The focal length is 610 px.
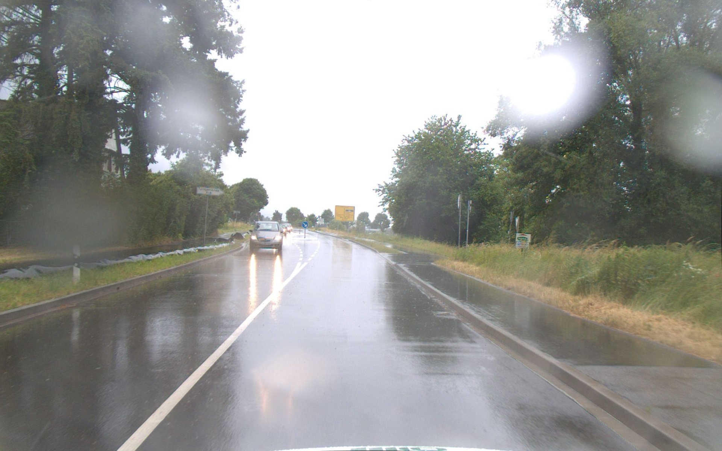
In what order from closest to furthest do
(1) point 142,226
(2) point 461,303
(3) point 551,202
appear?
(2) point 461,303 < (1) point 142,226 < (3) point 551,202

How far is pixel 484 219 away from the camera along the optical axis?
219 feet

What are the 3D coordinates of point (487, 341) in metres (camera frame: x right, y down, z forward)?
(1.60, 1.52, 8.05)

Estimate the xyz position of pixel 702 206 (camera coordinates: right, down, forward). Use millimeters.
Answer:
(18848, -805, 34077)

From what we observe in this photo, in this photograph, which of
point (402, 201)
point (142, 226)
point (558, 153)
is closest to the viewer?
point (142, 226)

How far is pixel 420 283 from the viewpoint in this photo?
1755 centimetres

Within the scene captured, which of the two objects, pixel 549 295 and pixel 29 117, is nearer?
pixel 549 295

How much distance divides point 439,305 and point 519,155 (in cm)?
2621

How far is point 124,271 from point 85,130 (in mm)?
8932

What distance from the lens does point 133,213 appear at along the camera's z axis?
84.9 feet

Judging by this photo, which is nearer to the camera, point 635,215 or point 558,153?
point 635,215

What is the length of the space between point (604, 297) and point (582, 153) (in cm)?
2594

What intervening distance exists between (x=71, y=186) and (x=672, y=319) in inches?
949

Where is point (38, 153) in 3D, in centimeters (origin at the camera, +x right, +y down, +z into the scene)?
(-1374, -274, 2537)

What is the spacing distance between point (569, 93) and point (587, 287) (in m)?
25.2

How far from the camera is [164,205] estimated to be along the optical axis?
96.5ft

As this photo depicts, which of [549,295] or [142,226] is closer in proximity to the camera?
[549,295]

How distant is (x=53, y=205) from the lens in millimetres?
25070

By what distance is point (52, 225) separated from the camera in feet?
83.3

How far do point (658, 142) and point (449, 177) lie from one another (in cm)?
3178

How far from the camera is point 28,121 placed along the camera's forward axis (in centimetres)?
2411

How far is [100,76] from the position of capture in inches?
915

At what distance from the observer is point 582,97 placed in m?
36.3
